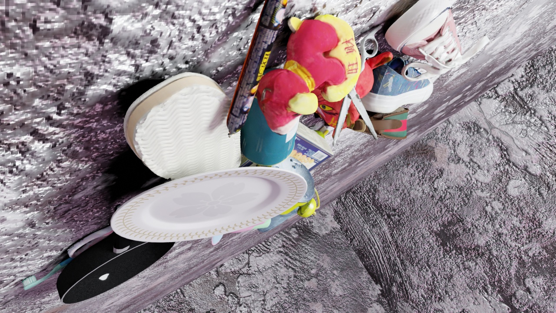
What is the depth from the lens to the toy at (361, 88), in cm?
54.0
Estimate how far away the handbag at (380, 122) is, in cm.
72.3
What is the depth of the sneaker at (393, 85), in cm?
70.2
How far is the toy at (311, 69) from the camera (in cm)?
39.9
